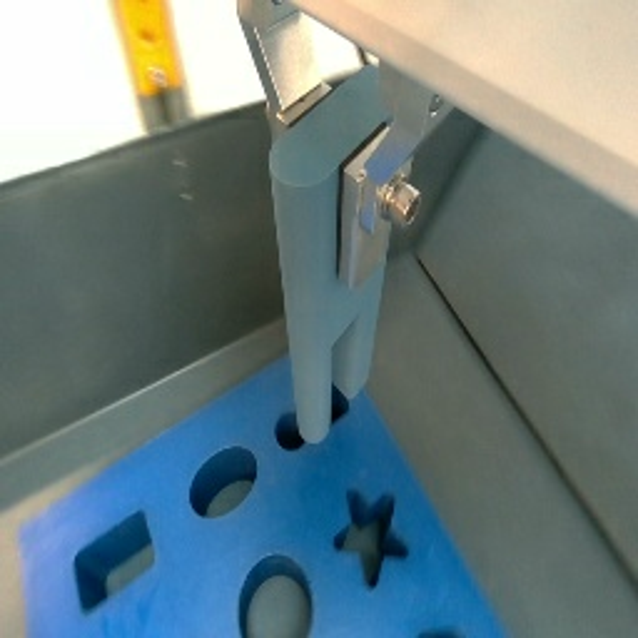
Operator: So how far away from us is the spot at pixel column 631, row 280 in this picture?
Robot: 11.4 inches
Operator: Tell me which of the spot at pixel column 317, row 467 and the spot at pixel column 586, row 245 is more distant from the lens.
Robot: the spot at pixel column 586, row 245
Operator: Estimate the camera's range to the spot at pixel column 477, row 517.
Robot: 11.8 inches
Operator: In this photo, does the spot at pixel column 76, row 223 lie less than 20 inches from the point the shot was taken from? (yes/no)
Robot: yes
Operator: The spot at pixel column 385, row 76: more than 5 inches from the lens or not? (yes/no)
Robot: no
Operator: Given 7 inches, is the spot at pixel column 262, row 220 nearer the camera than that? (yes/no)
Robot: no
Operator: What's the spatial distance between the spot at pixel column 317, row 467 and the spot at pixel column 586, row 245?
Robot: 10.0 inches
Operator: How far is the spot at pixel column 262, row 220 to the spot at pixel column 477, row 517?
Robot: 9.7 inches
